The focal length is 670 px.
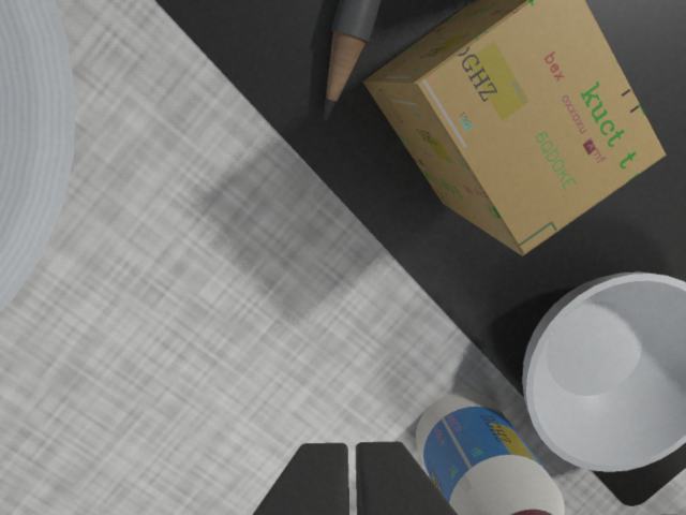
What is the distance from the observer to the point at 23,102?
9.52 inches

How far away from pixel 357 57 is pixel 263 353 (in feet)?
0.429

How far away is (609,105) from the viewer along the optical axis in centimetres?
19.1

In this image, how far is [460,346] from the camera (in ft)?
0.997

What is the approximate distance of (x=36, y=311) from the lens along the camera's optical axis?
0.274 meters

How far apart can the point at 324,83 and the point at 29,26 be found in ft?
0.355

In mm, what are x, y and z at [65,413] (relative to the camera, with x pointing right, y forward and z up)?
(-120, 287, -67)

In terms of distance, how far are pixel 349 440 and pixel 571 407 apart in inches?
4.11

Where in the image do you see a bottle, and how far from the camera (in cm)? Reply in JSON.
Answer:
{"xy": [482, 459], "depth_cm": 25.8}

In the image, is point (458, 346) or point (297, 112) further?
point (458, 346)

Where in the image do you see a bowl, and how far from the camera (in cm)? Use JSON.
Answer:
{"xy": [611, 372], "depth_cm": 31.3}

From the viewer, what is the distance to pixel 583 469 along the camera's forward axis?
1.084 feet

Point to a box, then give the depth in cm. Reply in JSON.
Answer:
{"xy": [517, 116], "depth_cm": 18.9}

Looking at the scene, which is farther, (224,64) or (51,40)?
(224,64)

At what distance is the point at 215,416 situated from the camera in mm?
297

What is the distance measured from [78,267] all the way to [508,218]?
0.175 meters

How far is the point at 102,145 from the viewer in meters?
0.261

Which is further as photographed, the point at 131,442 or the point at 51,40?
the point at 131,442

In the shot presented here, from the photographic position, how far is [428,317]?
0.978 ft

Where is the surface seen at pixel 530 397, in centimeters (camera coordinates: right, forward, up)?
(7.8, 27.7, -5.8)
